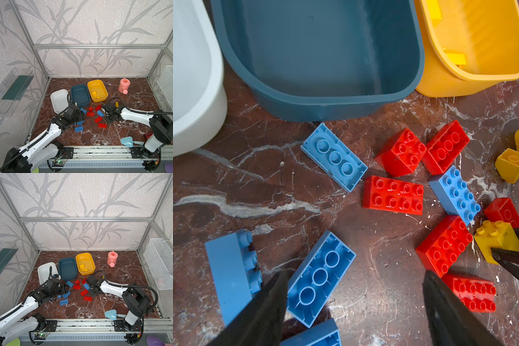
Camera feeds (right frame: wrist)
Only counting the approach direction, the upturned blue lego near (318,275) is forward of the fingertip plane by 0.051 metres.
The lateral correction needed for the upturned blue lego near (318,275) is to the left.
